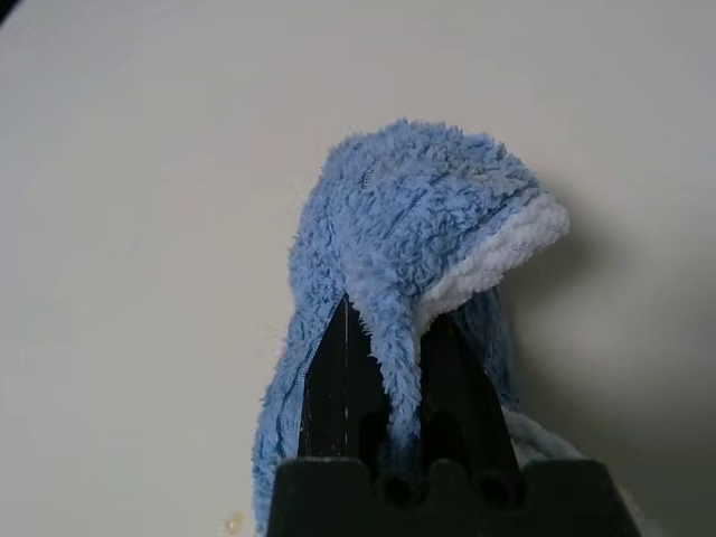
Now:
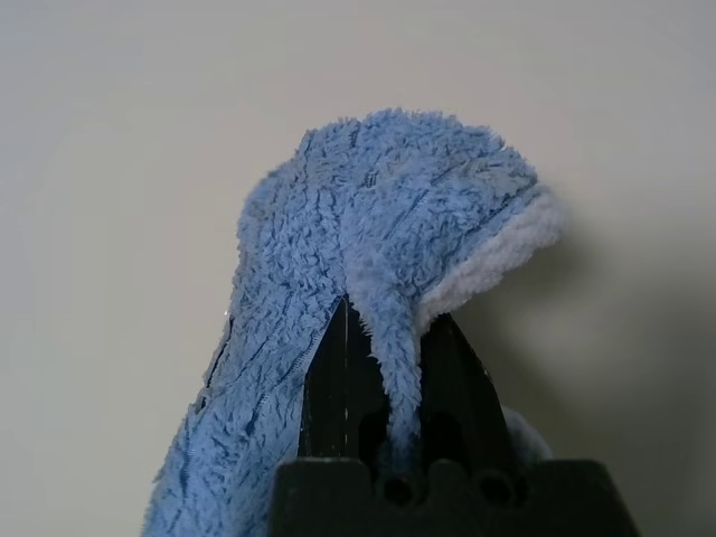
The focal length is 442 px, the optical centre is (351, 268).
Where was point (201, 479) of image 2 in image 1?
hidden
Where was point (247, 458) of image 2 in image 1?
hidden
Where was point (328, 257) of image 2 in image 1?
moved
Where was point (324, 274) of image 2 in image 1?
moved
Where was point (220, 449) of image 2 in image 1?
hidden
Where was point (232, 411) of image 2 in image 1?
hidden
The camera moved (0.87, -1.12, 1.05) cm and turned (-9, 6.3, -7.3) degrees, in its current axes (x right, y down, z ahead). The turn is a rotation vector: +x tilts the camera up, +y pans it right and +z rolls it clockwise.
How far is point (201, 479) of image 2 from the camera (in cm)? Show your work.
Match in image 1: hidden, so can't triangulate
Estimated depth ≈ 10.2 cm
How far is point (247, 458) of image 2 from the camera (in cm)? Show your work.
Match in image 1: hidden, so can't triangulate
Estimated depth ≈ 10.2 cm
